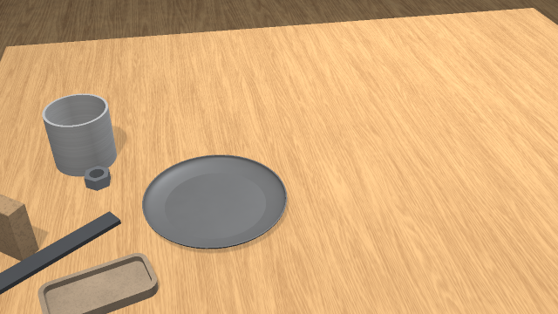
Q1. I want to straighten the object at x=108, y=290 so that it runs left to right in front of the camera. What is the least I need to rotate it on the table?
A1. approximately 27°

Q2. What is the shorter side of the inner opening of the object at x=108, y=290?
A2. approximately 5 centimeters

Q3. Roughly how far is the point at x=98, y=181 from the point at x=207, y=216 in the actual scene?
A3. approximately 17 centimeters

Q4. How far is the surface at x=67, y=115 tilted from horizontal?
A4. approximately 90°

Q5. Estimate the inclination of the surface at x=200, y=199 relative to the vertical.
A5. approximately 90°

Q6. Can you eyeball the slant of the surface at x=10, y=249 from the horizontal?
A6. approximately 90°

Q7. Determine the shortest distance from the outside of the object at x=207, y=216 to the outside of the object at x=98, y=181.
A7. approximately 6 centimeters

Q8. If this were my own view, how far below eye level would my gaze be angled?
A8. approximately 36°

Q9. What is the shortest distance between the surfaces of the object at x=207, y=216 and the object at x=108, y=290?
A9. approximately 4 centimeters

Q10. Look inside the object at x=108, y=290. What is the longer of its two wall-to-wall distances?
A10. approximately 11 centimeters

